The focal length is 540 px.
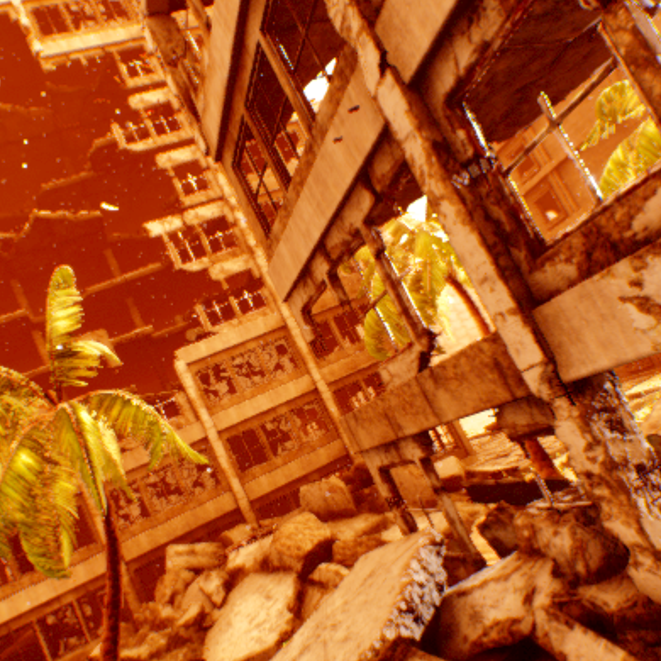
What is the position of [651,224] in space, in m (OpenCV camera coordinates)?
(2.09, -0.67, 3.91)

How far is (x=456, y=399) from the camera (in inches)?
246

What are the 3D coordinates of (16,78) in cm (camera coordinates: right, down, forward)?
(-1628, -1280, 2798)

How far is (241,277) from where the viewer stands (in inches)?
1342

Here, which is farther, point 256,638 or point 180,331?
point 180,331

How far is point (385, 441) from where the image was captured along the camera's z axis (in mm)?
8189

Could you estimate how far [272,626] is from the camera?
11.9m

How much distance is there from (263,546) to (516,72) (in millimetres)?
13695

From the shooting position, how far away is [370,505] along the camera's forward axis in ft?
56.6

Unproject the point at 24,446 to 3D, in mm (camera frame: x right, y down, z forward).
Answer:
(-5081, 1929, 8375)

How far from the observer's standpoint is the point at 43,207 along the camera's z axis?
92.9ft

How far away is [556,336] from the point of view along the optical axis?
4.72 meters

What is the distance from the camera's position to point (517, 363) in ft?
16.8

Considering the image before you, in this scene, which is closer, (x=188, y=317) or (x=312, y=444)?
(x=312, y=444)

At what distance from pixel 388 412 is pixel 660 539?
3771 millimetres

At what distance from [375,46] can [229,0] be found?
11.3 feet

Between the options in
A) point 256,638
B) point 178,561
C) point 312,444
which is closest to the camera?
point 256,638

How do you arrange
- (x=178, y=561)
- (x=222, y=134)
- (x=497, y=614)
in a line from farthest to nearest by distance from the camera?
(x=178, y=561) → (x=222, y=134) → (x=497, y=614)

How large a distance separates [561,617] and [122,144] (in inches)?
957

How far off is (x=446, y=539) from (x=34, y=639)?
1158 inches

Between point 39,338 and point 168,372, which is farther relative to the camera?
point 168,372

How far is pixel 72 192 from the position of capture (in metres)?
28.4

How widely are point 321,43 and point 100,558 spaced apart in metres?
17.4
